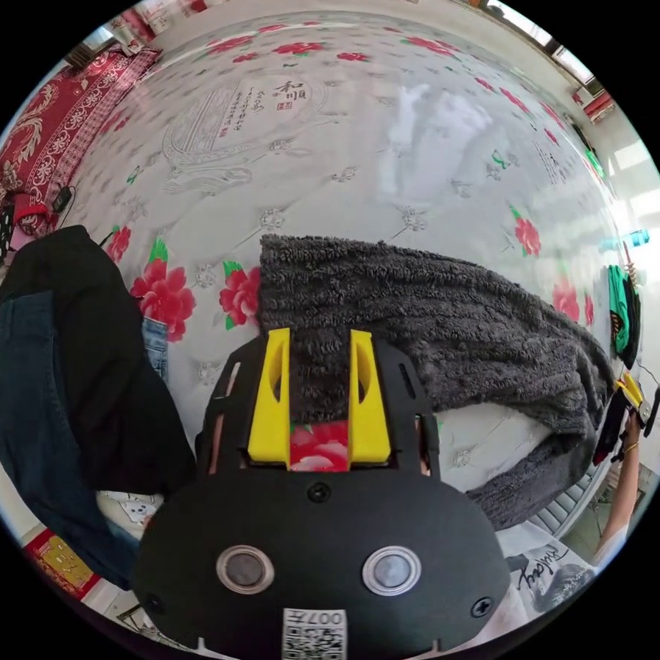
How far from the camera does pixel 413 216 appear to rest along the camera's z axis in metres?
0.251

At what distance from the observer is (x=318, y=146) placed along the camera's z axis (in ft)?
0.811

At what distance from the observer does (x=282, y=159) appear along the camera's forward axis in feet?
0.811

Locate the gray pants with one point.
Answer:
[439, 325]

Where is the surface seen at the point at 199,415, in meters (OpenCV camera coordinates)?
(-0.192, 0.126, 0.253)

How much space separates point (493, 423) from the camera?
0.834 ft

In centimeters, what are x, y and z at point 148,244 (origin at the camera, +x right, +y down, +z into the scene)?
(-30.2, -14.3, 24.7)

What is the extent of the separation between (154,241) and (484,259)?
20.54 inches

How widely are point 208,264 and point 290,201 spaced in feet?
0.465

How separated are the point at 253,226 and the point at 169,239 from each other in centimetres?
14.6

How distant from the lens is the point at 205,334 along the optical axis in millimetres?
251

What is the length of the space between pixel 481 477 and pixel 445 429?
6.34 inches

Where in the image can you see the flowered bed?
(350, 134)

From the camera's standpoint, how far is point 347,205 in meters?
0.250

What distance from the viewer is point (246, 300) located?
0.823 ft

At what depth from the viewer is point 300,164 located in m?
0.248
